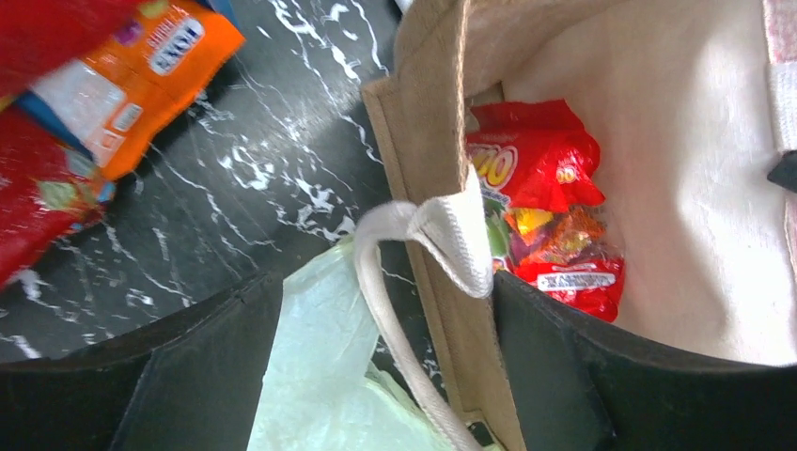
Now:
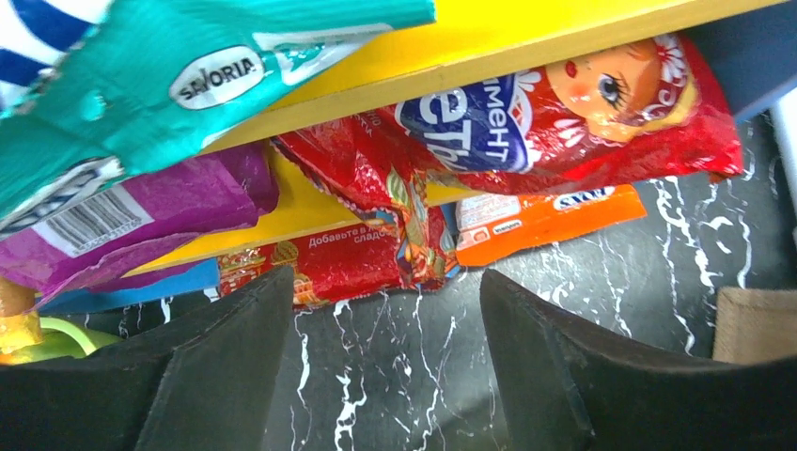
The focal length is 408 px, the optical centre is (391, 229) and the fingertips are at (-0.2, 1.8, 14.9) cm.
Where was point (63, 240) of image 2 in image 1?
out of view
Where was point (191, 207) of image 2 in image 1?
out of view
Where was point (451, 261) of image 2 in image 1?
[100, 179]
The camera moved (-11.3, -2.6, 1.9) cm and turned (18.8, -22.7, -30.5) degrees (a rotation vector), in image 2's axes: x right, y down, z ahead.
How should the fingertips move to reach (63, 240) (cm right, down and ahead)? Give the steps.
Match in image 1: out of view, so can't triangulate
Depth by eye ≈ 18.3 cm
Right of the camera ≈ -15.0 cm
Down from the camera ≈ 0.5 cm
Offset = (right, down, depth) - fingertips = (-15.0, 0.5, 18.3) - (-0.2, 1.8, 14.9) = (-14.8, -1.3, 3.4) cm
Would the fingertips close on that exact spot? no
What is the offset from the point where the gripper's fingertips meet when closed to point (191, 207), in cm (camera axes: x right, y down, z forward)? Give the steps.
Match in image 1: out of view, so can't triangulate
Depth by eye ≈ 18.4 cm
Right of the camera = (x - centre x) · depth / focal length = (191 - 391) · 18.4 / 408 = -9.0 cm
Down from the camera = (y - centre y) · depth / focal length = (207 - 229) · 18.4 / 408 = -1.0 cm
Offset = (right, down, depth) - fingertips = (-9.0, -1.0, 18.4) - (-0.2, 1.8, 14.9) = (-8.8, -2.8, 3.5) cm
Would the fingertips close on that exact spot? no
